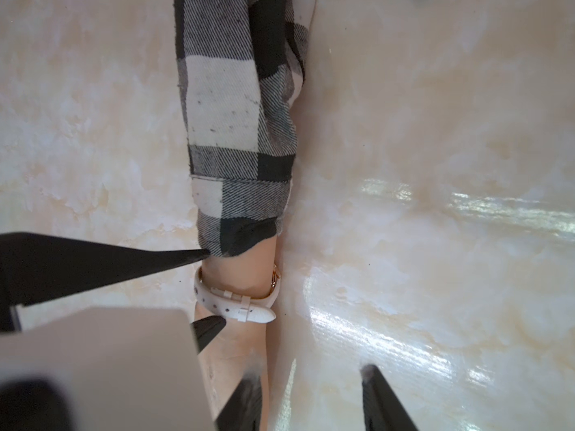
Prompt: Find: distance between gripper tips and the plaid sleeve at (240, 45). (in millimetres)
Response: The plaid sleeve at (240, 45) is 142mm away.

